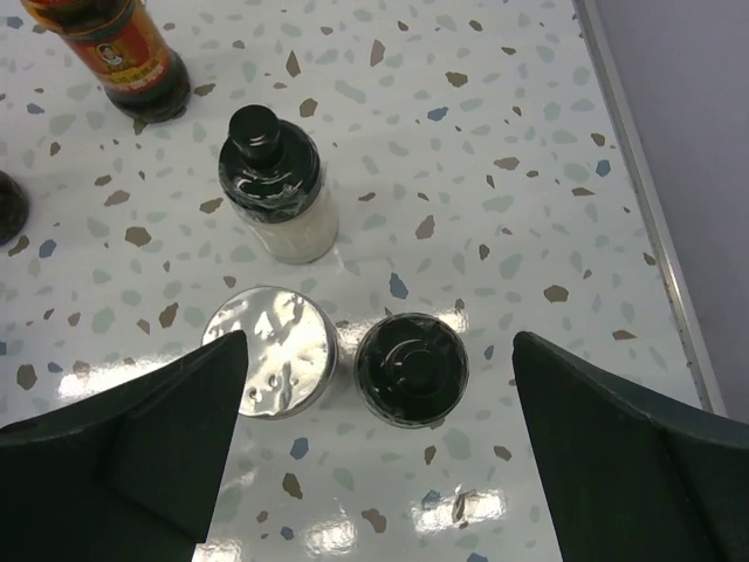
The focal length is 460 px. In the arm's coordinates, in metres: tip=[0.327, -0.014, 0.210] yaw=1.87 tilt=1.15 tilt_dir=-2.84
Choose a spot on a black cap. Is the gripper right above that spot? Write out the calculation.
Black cap: at (412, 362)
Going straight down, the gripper lands at: (381, 369)
Gap right in the picture ~ 0.015 m
Gap up in the picture ~ 0.001 m
Picture right, in the arm's axes = (cos(yaw), sin(yaw)) = (cos(1.87), sin(1.87)) = (-0.295, 0.956)
Picture up, in the arm's axes = (-sin(yaw), cos(yaw)) = (-0.956, -0.295)
Move = gap right * picture right + gap up * picture up = 0.015 * (-0.295, 0.956) + 0.001 * (-0.956, -0.295) = (-0.005, 0.014) m
New position = tip + move = (0.327, -0.014) + (-0.005, 0.014) = (0.322, 0.000) m
Length of the move = sqrt((-0.005)**2 + 0.014**2) = 0.015 m
Lined up (within 0.02 m)? 0.015 < 0.02, so yes
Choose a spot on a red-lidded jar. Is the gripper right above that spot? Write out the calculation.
Red-lidded jar: at (112, 34)
Going straight down, the gripper lands at: (381, 369)
Gap right in the picture ~ -0.175 m
Gap up in the picture ~ 0.216 m
Picture right, in the arm's axes = (cos(yaw), sin(yaw)) = (cos(1.87), sin(1.87)) = (-0.295, 0.956)
Picture up, in the arm's axes = (-sin(yaw), cos(yaw)) = (-0.956, -0.295)
Move = gap right * picture right + gap up * picture up = -0.175 * (-0.295, 0.956) + 0.216 * (-0.956, -0.295) = (-0.155, -0.231) m
New position = tip + move = (0.327, -0.014) + (-0.155, -0.231) = (0.172, -0.245) m
Length of the move = sqrt((-0.155)**2 + (-0.231)**2) = 0.278 m
Lined up (within 0.02 m)? 0.278 >= 0.02, so no
